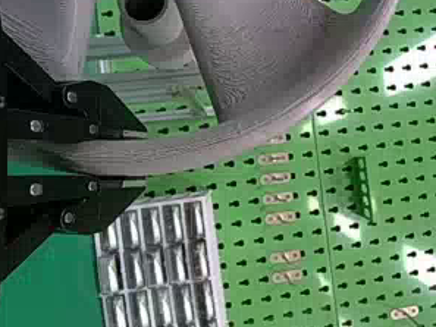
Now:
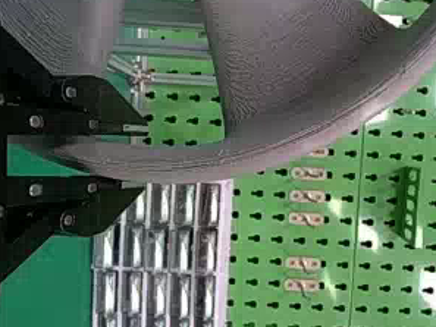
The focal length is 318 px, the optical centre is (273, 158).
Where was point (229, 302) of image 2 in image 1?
[227, 305]
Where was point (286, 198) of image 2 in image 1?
[260, 203]
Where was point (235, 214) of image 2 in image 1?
[218, 226]
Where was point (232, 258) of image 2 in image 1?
[223, 265]
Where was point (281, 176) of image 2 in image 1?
[251, 185]
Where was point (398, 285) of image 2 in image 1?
[369, 258]
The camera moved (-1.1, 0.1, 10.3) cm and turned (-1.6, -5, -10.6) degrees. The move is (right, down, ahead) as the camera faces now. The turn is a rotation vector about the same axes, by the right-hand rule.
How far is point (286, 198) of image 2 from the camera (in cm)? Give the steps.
Match in image 1: (260, 203)
Lens distortion: small
Without the rotation = (260, 203) rotated by (1.6, 5, 10.6) degrees = (280, 193)
Parallax in x = 280 - 286 = -6 px, too small to triangulate
Estimated depth: about 69.0 cm
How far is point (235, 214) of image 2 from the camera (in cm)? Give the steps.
Match in image 1: (218, 226)
Lens distortion: small
Without the rotation = (218, 226) rotated by (1.6, 5, 10.6) degrees = (236, 207)
Parallax in y = 207 - 214 = -7 px, too small to triangulate
Estimated depth: about 69.4 cm
